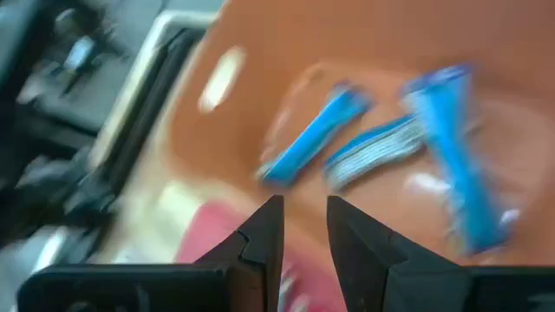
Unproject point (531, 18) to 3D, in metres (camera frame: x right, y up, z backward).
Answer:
(0.161, 0.089, -0.179)

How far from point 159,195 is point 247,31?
27.7 centimetres

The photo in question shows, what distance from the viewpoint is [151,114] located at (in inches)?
18.89

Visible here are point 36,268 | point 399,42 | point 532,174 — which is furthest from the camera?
point 36,268

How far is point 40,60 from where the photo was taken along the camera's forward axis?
70.7cm

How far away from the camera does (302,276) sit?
0.26 m

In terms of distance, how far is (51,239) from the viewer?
563 millimetres

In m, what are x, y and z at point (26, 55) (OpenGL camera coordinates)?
(-0.616, 0.249, -0.683)

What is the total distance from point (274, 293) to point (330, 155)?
0.20m

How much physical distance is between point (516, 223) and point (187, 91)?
0.872 feet

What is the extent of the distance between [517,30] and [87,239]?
1.952 ft

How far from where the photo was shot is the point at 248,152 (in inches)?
12.25

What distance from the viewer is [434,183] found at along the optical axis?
222mm

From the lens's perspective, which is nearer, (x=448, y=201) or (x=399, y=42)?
(x=448, y=201)

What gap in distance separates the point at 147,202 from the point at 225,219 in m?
0.22

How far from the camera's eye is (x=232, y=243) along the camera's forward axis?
6.8 centimetres

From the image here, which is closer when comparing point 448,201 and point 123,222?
point 448,201

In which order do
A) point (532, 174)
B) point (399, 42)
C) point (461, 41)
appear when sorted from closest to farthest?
point (532, 174)
point (461, 41)
point (399, 42)

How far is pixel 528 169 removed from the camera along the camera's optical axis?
190 millimetres

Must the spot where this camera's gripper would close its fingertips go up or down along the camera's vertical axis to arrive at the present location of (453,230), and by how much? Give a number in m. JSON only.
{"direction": "down", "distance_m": 0.036}

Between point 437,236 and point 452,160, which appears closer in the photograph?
point 452,160

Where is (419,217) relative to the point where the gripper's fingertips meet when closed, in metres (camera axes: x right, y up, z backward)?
(0.102, -0.029, -0.114)

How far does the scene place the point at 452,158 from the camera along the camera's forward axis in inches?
7.57

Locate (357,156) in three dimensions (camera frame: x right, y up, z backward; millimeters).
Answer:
(67, 1, -238)

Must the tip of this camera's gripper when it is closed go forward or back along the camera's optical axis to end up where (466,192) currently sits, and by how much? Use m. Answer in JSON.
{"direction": "forward", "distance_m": 0.077}

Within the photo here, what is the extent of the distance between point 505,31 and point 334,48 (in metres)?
0.14

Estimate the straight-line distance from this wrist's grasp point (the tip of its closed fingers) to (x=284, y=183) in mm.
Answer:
178
